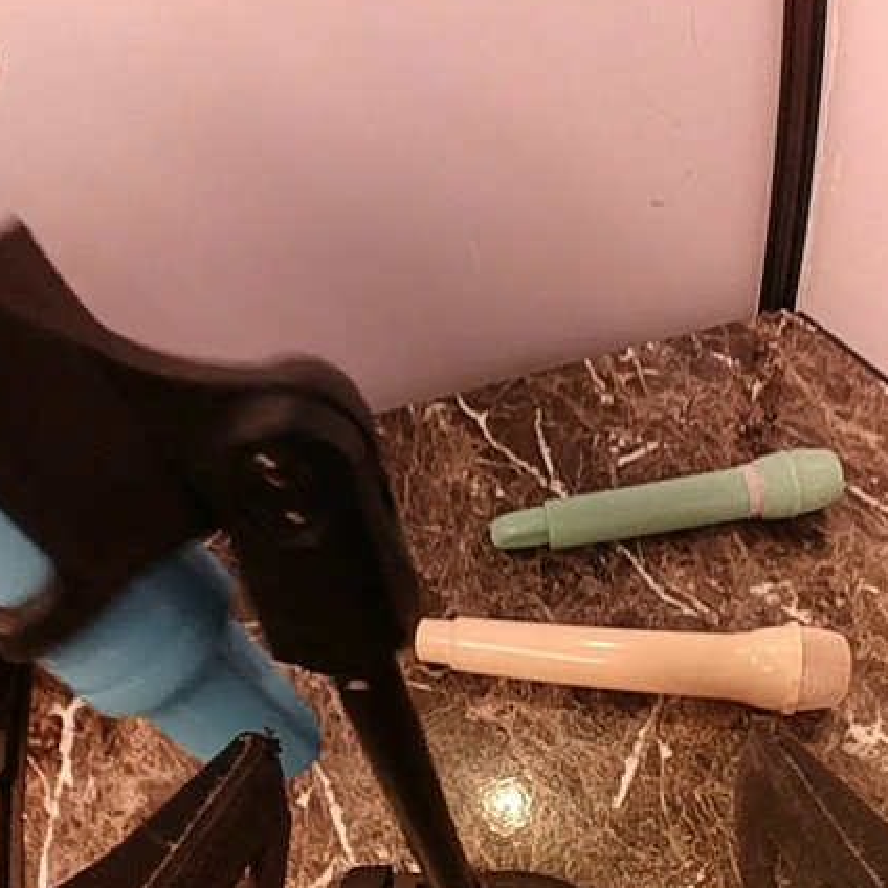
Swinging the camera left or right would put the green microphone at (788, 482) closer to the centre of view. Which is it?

right

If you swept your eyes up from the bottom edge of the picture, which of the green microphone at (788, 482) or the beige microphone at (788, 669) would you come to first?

the beige microphone

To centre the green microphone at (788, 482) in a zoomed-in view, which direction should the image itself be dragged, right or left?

left

